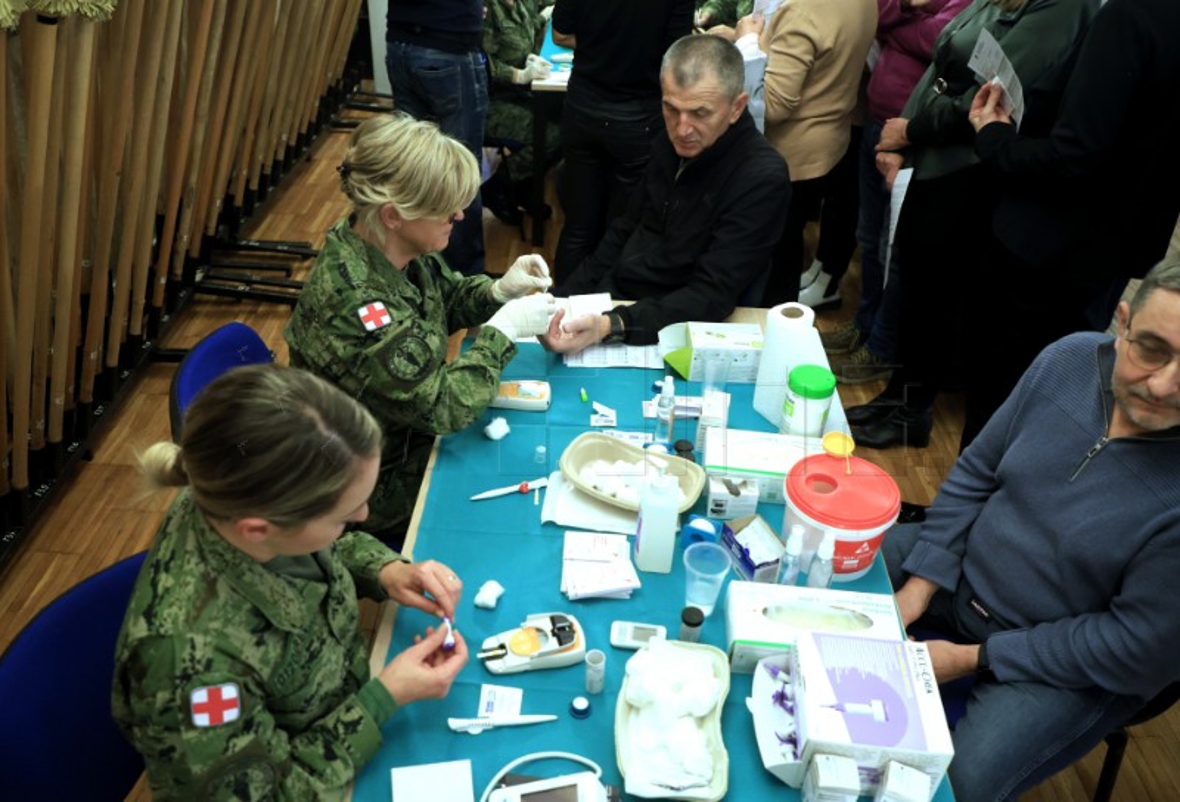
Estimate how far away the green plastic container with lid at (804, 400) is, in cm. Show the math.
Opposite edges: (814, 364), (801, 436)
True size ≈ 15.8 cm
Size in pixels = sqrt((814 - 801)^2 + (436 - 364)^2) = 73 px
Focal length ≈ 930 px
Distance from the camera = focal length * true size / size in pixels = 930 * 15.8 / 73 = 201.3 cm
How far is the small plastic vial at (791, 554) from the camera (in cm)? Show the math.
Opposite edges: (798, 524), (786, 585)
True size ≈ 11.3 cm
Size in pixels = sqrt((798 - 786)^2 + (585 - 524)^2) = 62 px
Distance from the camera = focal length * true size / size in pixels = 930 * 11.3 / 62 = 169.5 cm
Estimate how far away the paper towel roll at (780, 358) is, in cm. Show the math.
Opposite edges: (795, 302), (777, 426)
True size ≈ 29.1 cm
Size in pixels = sqrt((795 - 777)^2 + (426 - 302)^2) = 125 px
Distance from the camera = focal length * true size / size in pixels = 930 * 29.1 / 125 = 216.5 cm
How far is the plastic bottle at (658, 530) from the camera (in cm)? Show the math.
Opposite edges: (662, 475), (653, 573)
True size ≈ 18.3 cm
Size in pixels = sqrt((662 - 653)^2 + (573 - 475)^2) = 98 px
Distance from the camera = focal length * true size / size in pixels = 930 * 18.3 / 98 = 173.7 cm
